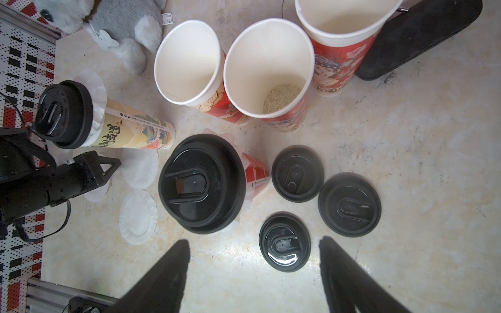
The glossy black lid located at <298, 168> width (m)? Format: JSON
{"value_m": 0.086}
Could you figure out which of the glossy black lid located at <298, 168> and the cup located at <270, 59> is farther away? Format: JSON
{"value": "glossy black lid"}
